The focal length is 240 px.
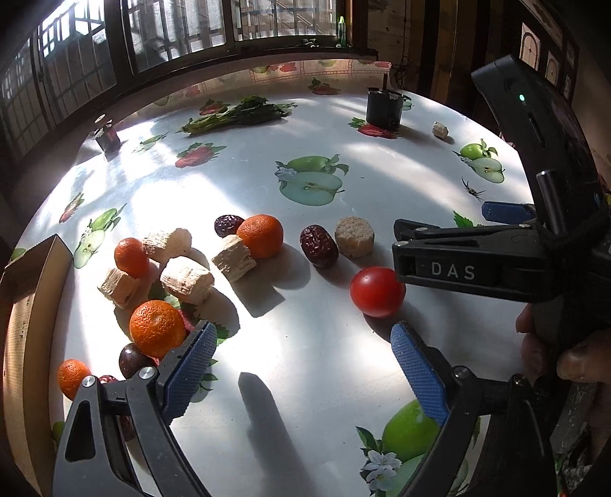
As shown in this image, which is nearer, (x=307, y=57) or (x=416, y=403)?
(x=416, y=403)

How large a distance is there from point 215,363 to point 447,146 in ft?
1.300

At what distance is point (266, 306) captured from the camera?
5.65 inches

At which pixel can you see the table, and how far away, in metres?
[305,382], 0.115 metres

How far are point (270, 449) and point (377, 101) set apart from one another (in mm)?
410

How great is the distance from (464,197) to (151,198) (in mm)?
352

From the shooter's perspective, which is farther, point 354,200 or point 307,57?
point 307,57

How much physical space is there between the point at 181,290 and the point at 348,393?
0.370 feet

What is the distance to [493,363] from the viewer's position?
0.349ft

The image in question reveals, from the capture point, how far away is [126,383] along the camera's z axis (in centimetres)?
5.9

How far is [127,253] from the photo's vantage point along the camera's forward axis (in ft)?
0.456

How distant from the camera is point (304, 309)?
14.1 centimetres

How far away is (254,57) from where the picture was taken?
0.809m

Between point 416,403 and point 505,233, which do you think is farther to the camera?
point 416,403

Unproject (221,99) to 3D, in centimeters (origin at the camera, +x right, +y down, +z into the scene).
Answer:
(-20.1, -38.2, 44.7)

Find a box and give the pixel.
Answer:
[23,306]

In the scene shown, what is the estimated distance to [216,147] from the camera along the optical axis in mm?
286

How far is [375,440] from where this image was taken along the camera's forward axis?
9.1 cm

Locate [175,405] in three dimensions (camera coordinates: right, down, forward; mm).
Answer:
(-47, 54, 63)
